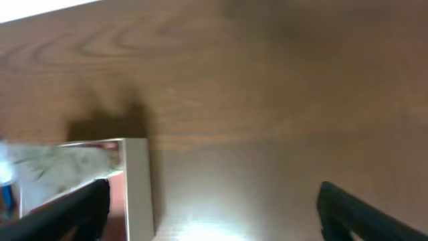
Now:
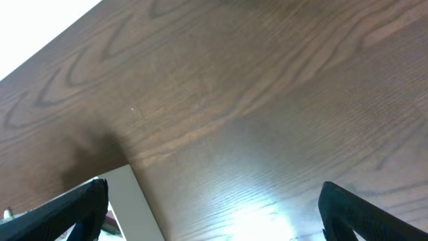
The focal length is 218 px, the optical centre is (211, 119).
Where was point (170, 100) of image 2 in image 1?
[210, 97]
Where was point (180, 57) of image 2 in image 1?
[236, 63]
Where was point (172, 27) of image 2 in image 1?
[238, 33]
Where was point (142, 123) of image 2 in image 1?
[175, 108]
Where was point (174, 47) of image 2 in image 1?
[233, 51]
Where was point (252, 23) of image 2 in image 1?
[313, 60]
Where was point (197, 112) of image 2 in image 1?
[232, 118]
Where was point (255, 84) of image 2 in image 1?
[295, 114]
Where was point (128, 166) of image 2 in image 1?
[145, 141]
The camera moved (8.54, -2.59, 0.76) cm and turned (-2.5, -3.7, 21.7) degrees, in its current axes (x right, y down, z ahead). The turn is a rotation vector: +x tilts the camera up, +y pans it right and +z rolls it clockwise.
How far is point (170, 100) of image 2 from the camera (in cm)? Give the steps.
In image 1: (210, 97)
Lens distortion: small
Without the rotation = (210, 97) rotated by (2.5, 3.7, -21.7) degrees = (214, 87)
Disparity in x = 214 − 170 = 44 px
Pixels from centre = 214 − 211 = 3 px
Depth = (focal length × move right − pixels from centre × move ahead) ÷ disparity = (218 × 8.54 − 3 × 0.76) ÷ 44 = (1861.72 − 2.28) ÷ 44 = 1859.44 ÷ 44 = 42.3 cm
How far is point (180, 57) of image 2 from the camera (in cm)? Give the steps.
In image 1: (236, 63)
Lens distortion: small
Without the rotation = (236, 63) rotated by (2.5, 3.7, -21.7) degrees = (226, 44)
Disparity in x = 226 − 180 = 46 px
Pixels from centre = 226 − 211 = 15 px
Depth = (focal length × move right − pixels from centre × move ahead) ÷ disparity = (218 × 8.54 − 15 × 0.76) ÷ 46 = (1861.72 − 11.4) ÷ 46 = 1850.32 ÷ 46 = 40.2 cm
